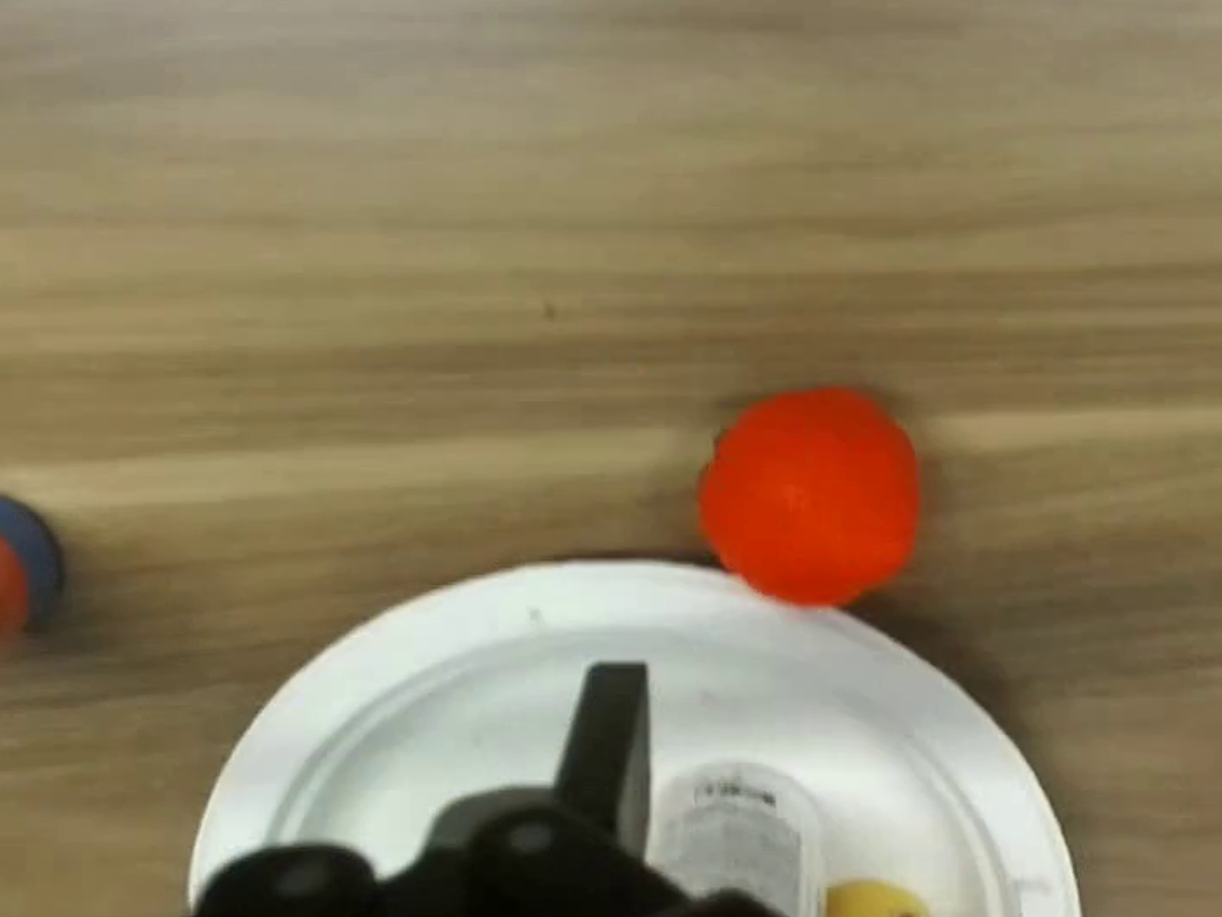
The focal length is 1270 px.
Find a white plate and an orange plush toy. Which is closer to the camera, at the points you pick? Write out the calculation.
White plate: at (419, 700), depth: about 30.4 cm
Orange plush toy: at (811, 495), depth: about 24.4 cm
Compare the depths: 24.4 < 30.4
Closer: orange plush toy
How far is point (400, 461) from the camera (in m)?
0.29
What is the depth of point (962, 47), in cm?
25.5
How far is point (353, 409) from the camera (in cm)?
28.3
